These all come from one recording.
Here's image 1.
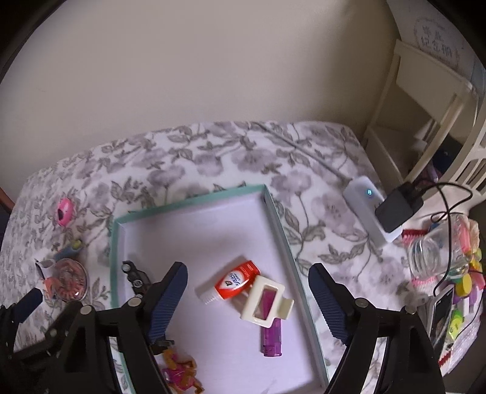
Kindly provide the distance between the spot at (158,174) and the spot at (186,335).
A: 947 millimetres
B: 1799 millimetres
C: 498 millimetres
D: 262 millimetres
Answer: D
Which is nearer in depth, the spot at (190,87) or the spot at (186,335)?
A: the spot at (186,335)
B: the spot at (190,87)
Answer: A
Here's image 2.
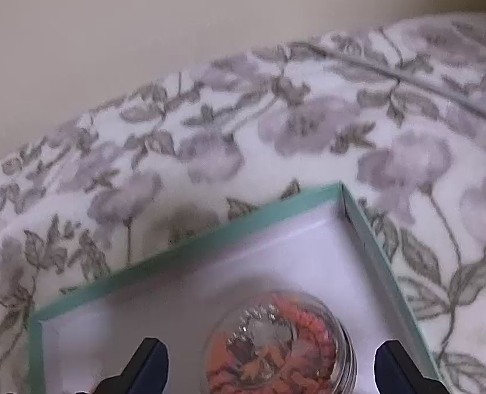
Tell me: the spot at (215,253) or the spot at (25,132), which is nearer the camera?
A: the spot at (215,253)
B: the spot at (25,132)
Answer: A
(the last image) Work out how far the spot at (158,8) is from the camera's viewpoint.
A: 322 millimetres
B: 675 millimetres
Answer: A
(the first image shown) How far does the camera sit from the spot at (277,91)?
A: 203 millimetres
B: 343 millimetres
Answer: B
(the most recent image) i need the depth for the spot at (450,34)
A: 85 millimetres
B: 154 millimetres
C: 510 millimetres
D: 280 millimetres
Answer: D
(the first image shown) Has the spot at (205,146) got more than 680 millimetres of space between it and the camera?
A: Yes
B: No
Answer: B
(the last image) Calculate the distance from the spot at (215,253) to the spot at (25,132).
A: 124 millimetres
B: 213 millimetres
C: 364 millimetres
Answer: C
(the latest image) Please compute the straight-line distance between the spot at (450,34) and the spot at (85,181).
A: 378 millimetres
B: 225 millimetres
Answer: A
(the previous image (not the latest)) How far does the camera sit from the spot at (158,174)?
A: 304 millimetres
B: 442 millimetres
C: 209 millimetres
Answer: A
